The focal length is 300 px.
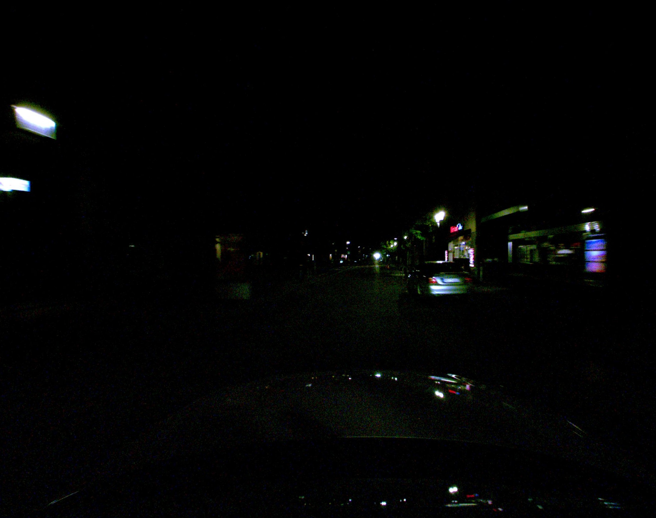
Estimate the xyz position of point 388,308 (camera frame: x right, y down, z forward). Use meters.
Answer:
(1.94, 1.49, 8.84)

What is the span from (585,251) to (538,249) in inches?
120

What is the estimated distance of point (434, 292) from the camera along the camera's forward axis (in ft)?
31.6

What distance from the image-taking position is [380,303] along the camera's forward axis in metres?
9.91

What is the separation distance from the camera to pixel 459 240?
23.0 metres

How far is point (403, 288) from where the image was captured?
570 inches

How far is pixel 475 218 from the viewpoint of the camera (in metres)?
18.9

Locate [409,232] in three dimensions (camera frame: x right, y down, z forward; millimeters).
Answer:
(6663, -2058, 22483)

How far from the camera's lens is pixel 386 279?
20.4 meters

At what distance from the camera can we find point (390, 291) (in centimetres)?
1319

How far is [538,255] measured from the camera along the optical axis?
11859mm

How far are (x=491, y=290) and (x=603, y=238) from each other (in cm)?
470

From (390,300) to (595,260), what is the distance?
6748 mm

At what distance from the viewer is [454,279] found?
31.0 ft

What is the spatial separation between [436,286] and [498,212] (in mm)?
8611

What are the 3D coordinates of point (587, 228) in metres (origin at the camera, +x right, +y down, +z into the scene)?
(8.73, -1.00, 8.97)
